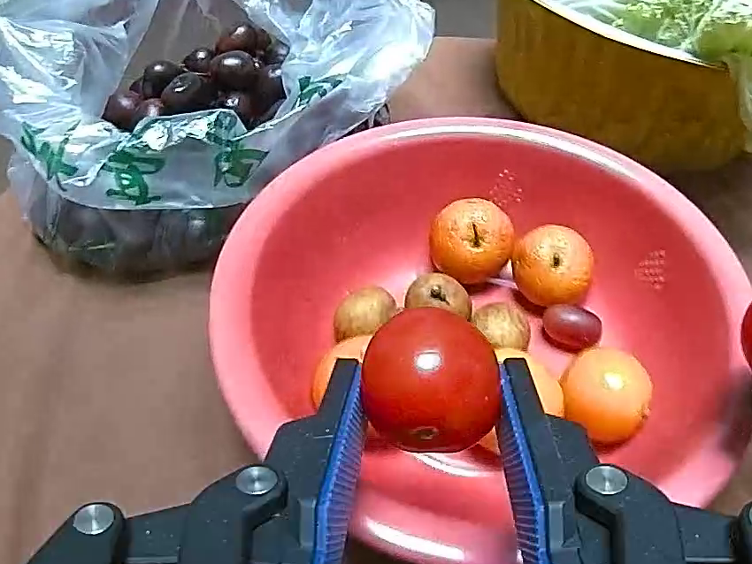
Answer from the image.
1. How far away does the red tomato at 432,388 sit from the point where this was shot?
0.102m.
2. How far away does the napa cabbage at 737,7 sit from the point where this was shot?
0.216m.
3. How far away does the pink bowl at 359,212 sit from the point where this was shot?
0.236m.
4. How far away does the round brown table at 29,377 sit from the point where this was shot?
0.195m.
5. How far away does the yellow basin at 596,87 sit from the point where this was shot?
0.302m.
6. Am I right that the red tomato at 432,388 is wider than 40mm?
No.
